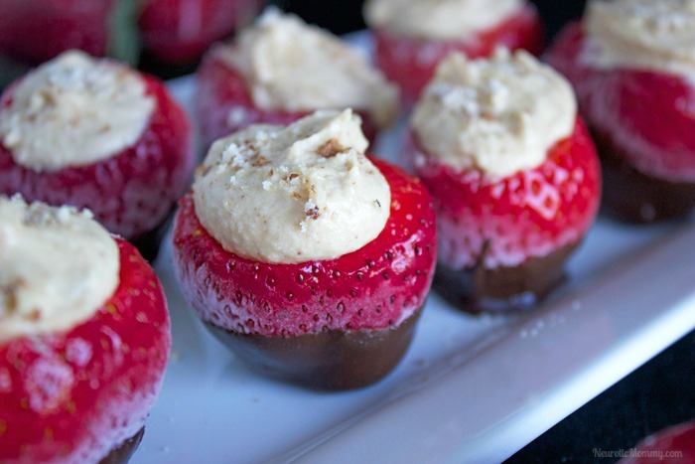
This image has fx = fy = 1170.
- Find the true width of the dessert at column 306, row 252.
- 37 mm.
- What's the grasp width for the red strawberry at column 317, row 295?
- 35 mm.
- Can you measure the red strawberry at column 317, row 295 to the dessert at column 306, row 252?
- 7 mm.
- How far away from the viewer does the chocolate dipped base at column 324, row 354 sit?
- 174 mm.
